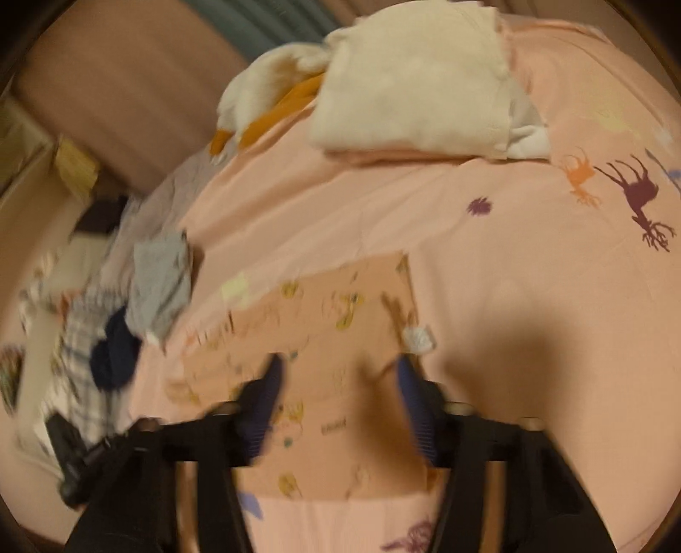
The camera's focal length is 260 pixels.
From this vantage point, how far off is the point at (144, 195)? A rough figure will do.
117cm.
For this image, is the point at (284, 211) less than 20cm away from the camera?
No.
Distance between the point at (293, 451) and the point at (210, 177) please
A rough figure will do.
The distance is about 80cm.
